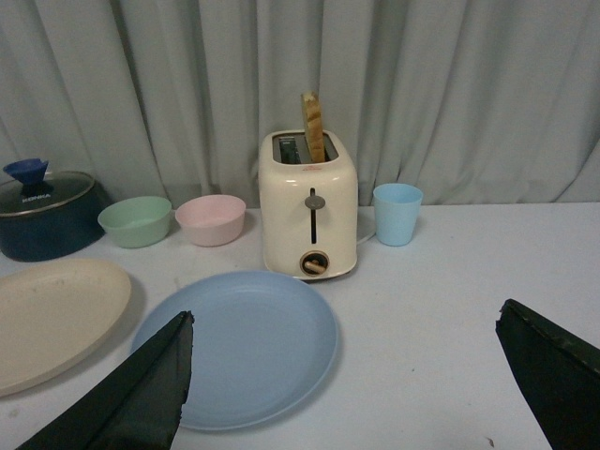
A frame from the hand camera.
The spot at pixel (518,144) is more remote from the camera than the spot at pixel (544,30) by 10cm.
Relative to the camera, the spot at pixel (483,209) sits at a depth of 71cm.
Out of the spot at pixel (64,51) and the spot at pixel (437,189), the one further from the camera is the spot at pixel (437,189).
